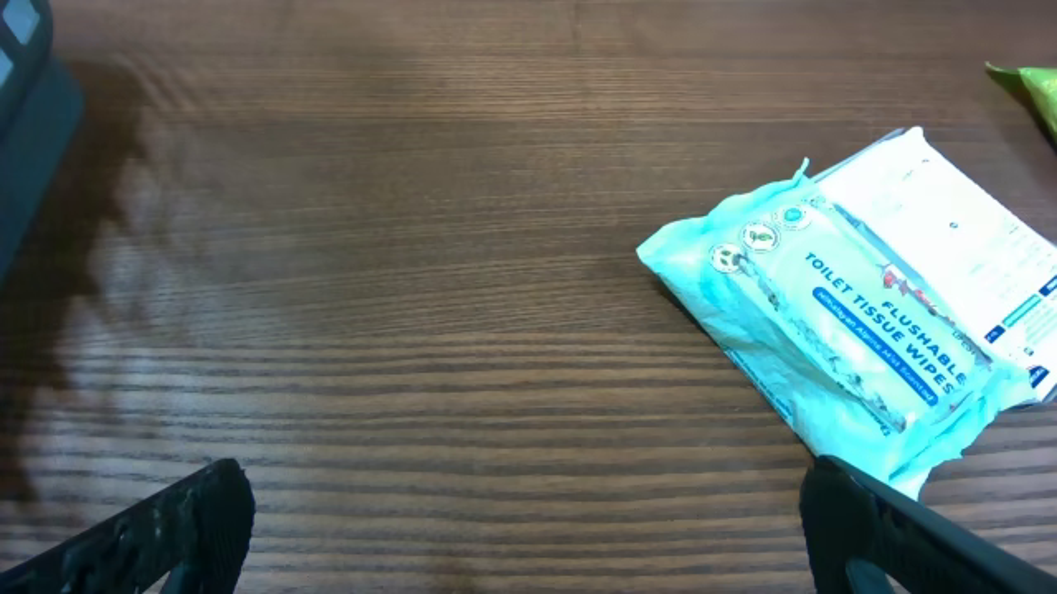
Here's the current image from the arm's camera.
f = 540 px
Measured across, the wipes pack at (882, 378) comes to 70 mm.
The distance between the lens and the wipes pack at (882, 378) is 175 mm.
